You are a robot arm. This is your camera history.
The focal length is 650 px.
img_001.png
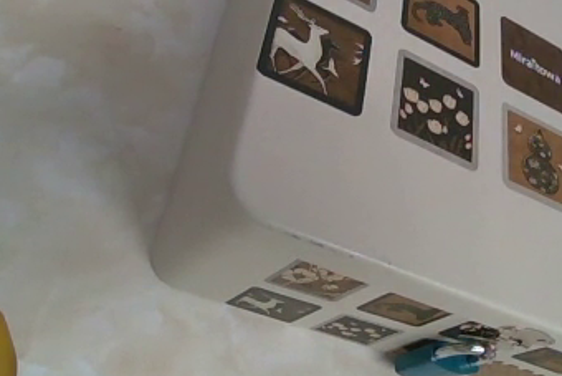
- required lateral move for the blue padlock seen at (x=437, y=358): Right.
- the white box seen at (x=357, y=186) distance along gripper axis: 10.4 cm.
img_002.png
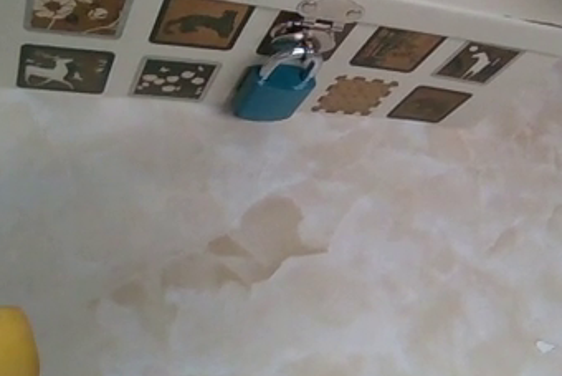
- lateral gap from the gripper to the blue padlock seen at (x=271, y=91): Left by 2.3 cm.
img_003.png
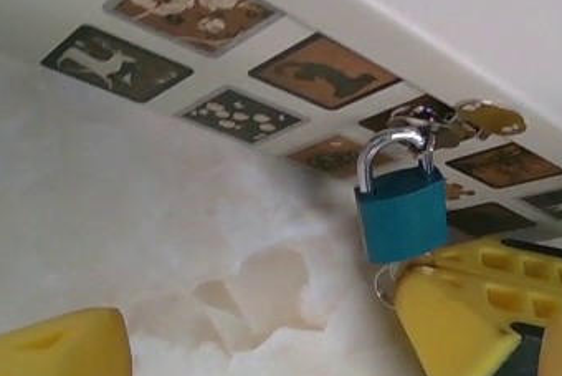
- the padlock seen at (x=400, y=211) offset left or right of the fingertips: Right by 1.8 cm.
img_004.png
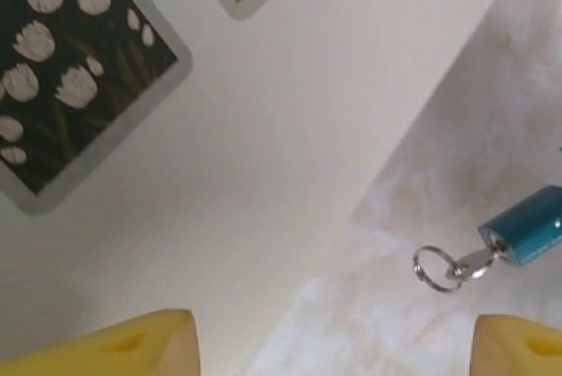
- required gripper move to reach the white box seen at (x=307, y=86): Left by 0.6 cm, up by 1.6 cm, forward by 5.5 cm.
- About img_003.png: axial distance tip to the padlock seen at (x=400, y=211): 7.8 cm.
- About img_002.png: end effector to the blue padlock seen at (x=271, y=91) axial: 14.5 cm.
